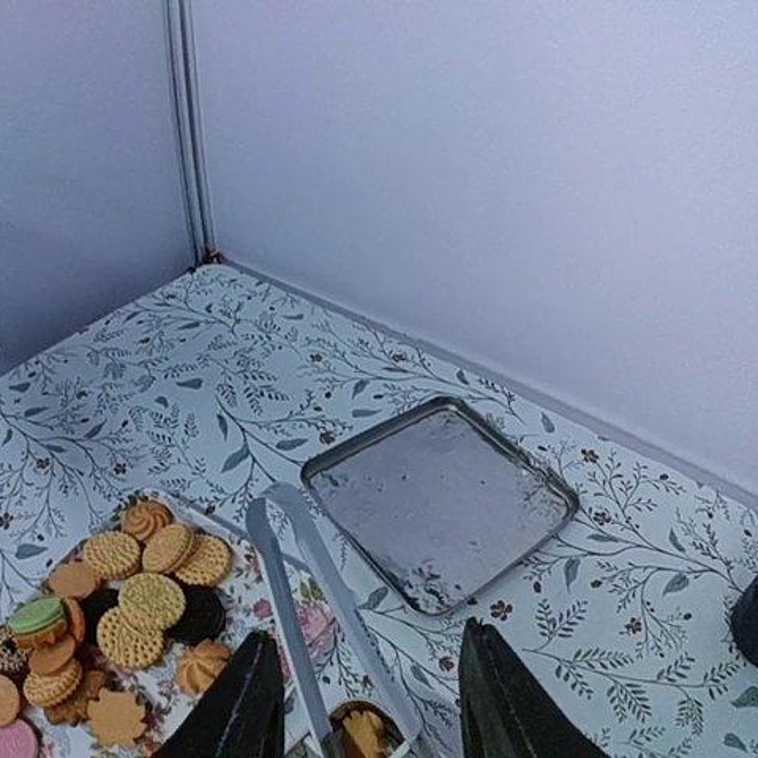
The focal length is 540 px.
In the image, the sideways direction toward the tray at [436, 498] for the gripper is right.
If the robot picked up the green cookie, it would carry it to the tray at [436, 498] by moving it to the right in the frame.
